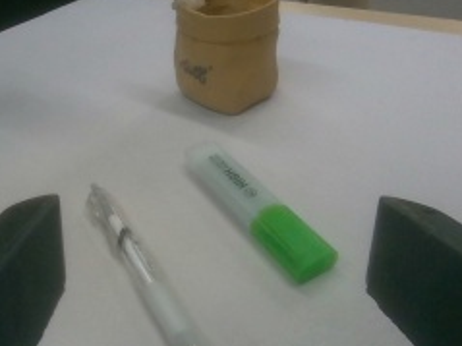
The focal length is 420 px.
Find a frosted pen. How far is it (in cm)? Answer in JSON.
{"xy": [171, 317], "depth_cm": 18.8}
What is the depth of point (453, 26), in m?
0.448
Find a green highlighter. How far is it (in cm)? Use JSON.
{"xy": [302, 252], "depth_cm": 19.7}
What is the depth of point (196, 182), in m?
0.269
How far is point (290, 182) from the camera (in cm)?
25.7
